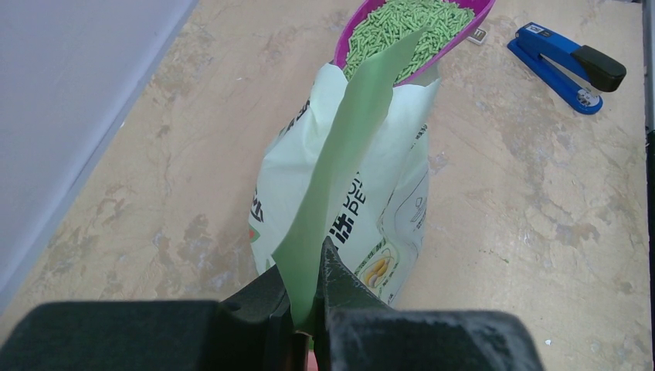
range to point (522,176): 0.413 meters
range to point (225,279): 0.390 meters
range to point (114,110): 0.498 meters
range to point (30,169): 0.419 meters
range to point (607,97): 0.447 meters
